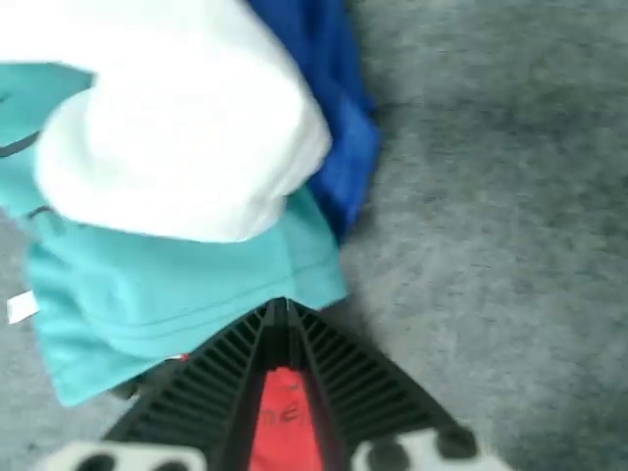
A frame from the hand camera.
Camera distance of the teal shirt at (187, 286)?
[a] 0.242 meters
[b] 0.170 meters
[b] 0.170 meters
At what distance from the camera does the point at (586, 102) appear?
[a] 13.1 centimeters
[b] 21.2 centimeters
[b] 21.2 centimeters
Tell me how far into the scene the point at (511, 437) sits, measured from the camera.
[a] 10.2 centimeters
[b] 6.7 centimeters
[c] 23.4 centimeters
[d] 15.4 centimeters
[c] 23.4 centimeters
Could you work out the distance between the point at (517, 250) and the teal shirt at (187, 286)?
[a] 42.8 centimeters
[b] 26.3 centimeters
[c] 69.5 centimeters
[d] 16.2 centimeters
[d] 16.2 centimeters
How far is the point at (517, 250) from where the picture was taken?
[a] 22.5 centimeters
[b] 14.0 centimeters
[a] 22.5 centimeters
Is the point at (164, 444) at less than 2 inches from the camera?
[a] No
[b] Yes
[a] No
